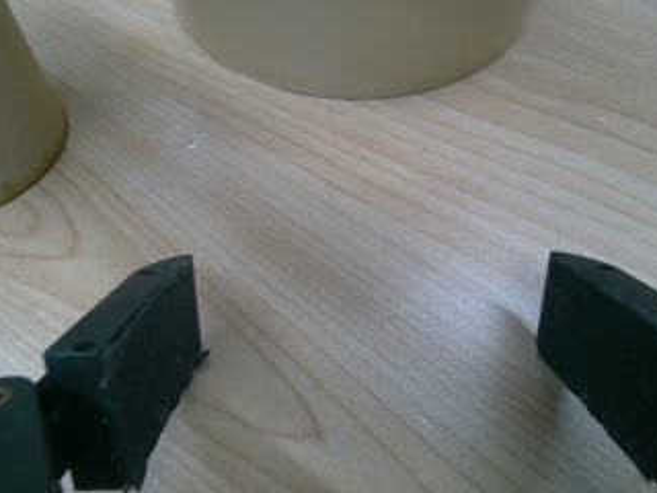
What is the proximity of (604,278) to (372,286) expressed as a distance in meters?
0.050

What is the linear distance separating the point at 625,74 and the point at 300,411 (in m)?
0.147

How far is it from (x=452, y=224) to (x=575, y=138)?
0.168 ft

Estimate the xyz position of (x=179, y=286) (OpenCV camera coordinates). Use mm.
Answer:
(-26, 7, 78)

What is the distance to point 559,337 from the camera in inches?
3.19

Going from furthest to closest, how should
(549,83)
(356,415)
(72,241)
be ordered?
(549,83), (72,241), (356,415)

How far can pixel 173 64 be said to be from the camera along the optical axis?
0.148m

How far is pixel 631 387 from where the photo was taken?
0.064 meters

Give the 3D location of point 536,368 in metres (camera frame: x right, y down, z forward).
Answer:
(0.047, 0.027, 0.099)

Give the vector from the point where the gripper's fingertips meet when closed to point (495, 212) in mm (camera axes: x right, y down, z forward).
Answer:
(35, -16, 7)

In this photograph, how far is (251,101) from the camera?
0.140m

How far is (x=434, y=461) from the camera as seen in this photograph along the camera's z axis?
0.295 ft

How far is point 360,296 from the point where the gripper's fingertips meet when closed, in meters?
0.008

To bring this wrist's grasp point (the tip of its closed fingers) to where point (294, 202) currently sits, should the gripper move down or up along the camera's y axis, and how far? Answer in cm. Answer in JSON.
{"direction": "up", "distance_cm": 1.8}

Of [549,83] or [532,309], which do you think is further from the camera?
[549,83]

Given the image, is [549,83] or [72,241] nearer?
[72,241]

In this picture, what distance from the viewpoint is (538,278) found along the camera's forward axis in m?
0.110

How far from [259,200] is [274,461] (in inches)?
2.54

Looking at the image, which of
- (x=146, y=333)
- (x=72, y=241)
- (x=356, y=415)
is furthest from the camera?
(x=72, y=241)

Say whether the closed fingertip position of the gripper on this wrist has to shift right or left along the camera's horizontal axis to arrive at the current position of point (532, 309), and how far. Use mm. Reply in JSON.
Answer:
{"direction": "right", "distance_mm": 39}

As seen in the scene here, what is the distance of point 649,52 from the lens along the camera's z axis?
0.494 ft

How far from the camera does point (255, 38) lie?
0.130 m

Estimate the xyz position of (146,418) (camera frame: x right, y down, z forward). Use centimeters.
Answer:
(-2.7, 2.5, 6.6)

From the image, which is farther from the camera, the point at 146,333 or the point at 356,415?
the point at 356,415

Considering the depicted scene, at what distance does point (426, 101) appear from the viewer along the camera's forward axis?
13.9 centimetres

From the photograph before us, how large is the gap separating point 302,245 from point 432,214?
35 millimetres
